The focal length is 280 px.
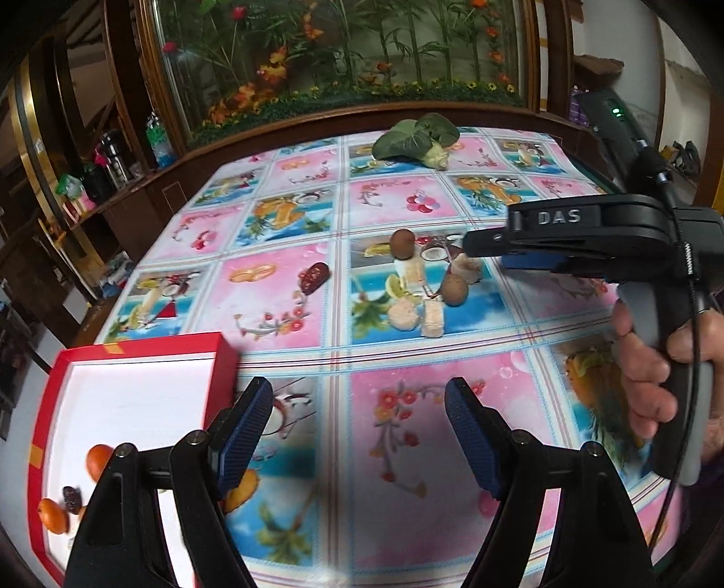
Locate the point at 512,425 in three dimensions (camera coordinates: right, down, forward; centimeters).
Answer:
(9.3, 7.2, 14.0)

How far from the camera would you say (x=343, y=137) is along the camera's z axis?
498mm

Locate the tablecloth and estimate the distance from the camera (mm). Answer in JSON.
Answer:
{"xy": [407, 407], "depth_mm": 160}

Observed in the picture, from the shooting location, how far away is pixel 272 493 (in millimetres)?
131

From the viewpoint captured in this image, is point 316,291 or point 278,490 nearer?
point 278,490

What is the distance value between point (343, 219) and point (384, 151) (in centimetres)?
18.9

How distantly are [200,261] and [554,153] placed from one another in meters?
0.671

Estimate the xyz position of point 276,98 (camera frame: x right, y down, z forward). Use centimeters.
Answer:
(-37.7, -94.8, 97.7)

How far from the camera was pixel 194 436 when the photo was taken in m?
0.069

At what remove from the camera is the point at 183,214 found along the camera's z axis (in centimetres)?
39.4

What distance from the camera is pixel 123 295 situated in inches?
10.57

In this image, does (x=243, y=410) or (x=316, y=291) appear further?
(x=316, y=291)

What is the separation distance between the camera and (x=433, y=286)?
224 millimetres

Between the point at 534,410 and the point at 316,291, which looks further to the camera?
the point at 316,291

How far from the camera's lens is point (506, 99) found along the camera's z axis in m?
0.941

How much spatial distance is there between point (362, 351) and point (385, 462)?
0.258ft

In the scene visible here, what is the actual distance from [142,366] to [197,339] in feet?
0.274

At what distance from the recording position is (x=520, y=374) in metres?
0.161
